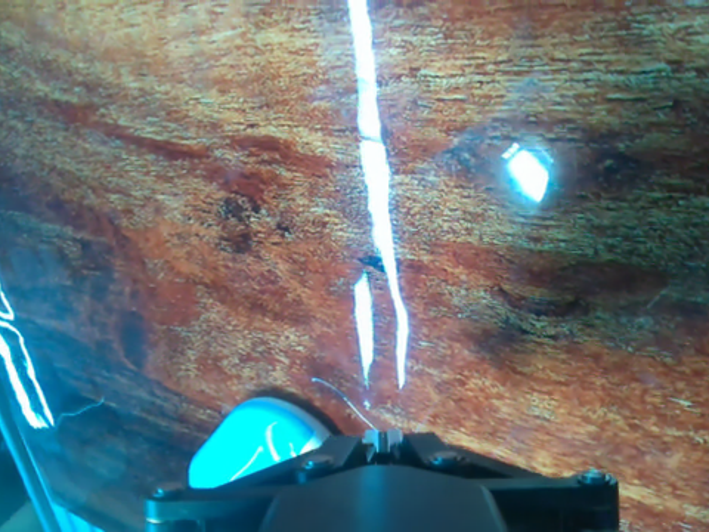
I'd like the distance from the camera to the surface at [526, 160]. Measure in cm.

24.2 cm or so.

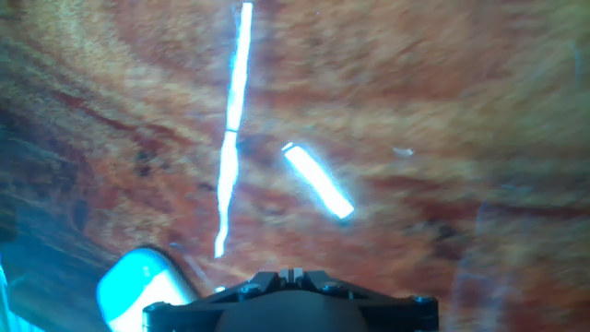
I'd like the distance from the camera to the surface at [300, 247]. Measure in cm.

40.0 cm or so.

